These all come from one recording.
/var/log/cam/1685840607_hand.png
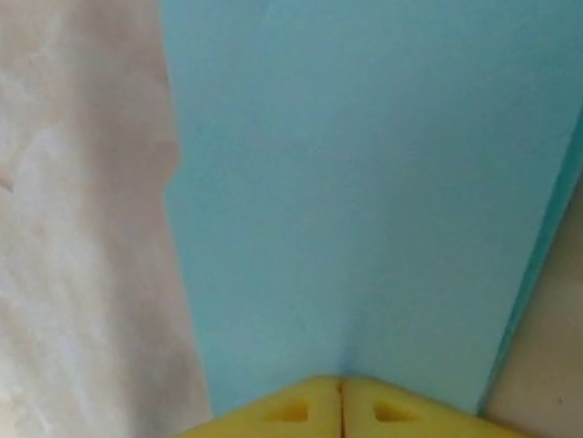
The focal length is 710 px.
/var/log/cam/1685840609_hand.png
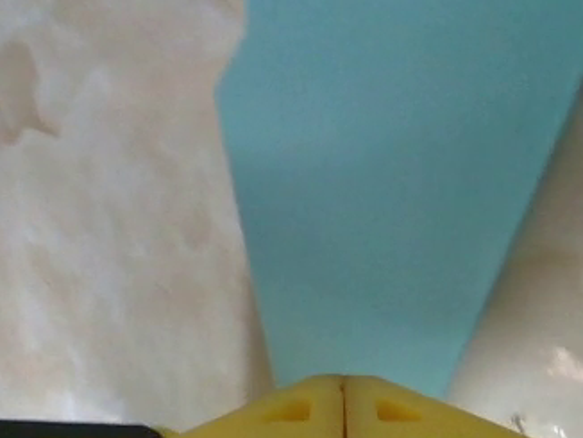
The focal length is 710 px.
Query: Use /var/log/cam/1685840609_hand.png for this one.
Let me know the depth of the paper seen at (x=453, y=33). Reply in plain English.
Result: Approximately 9.3 cm.
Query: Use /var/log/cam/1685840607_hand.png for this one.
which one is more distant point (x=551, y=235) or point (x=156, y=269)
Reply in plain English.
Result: Looks like point (x=156, y=269).
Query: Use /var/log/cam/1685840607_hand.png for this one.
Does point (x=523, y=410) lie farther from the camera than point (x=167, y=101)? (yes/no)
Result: no
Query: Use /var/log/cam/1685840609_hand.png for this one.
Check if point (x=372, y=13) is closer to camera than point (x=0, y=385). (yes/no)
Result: yes
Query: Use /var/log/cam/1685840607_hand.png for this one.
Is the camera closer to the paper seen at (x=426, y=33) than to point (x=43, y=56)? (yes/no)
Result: yes
